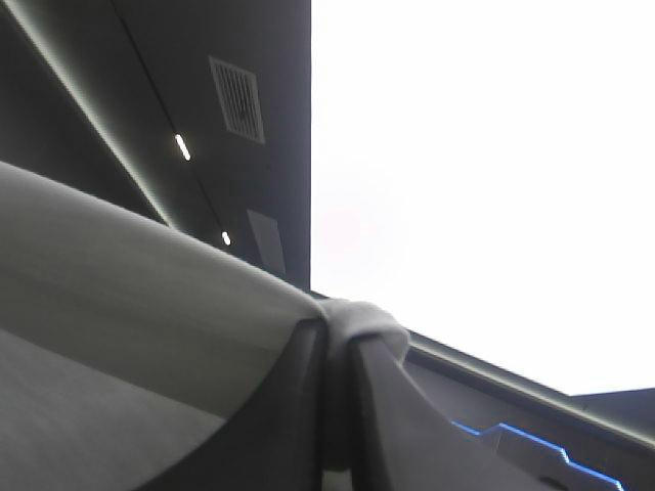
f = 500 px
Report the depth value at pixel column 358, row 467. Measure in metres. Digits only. 0.087
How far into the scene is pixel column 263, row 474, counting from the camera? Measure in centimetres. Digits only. 6.2
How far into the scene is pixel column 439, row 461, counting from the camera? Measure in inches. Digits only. 2.5
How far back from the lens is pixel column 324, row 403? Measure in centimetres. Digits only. 10.5
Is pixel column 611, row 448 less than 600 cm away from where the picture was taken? Yes
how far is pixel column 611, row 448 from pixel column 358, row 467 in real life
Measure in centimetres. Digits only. 555.3
